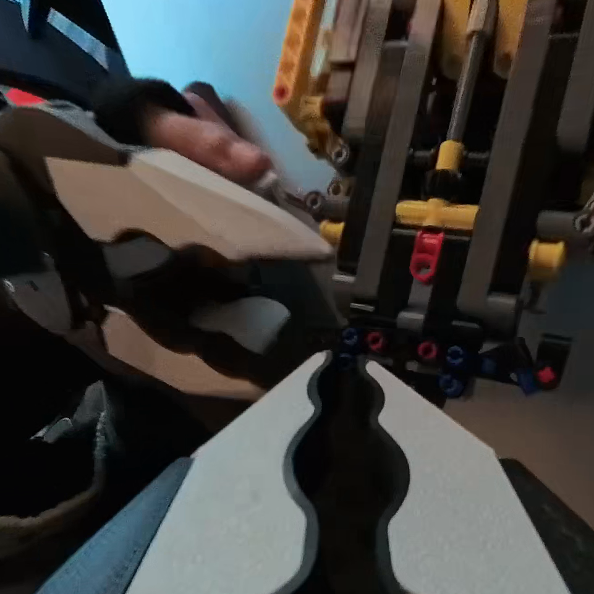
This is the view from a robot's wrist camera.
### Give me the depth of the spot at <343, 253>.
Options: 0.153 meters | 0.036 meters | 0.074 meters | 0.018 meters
0.153 meters

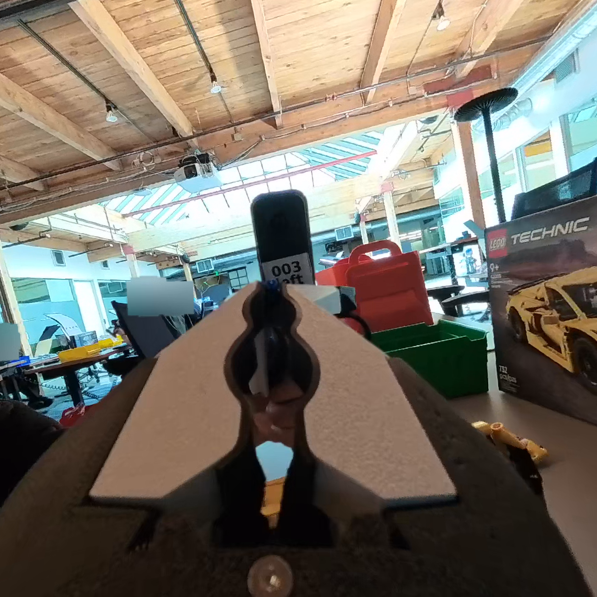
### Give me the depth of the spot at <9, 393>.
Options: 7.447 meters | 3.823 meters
3.823 meters

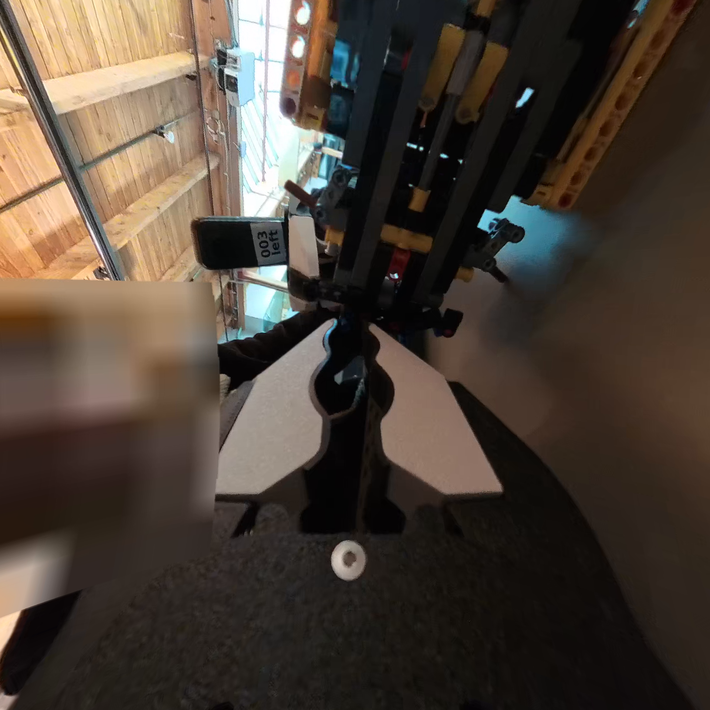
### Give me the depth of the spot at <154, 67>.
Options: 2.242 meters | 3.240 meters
3.240 meters

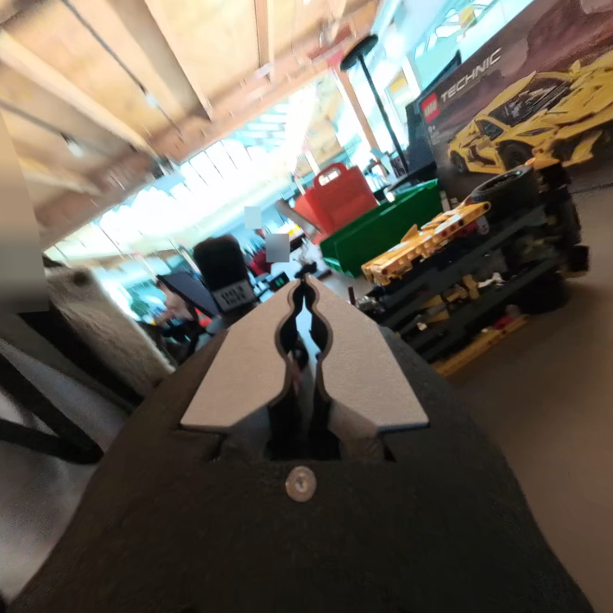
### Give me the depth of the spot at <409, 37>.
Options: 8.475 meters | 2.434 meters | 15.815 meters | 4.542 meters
4.542 meters

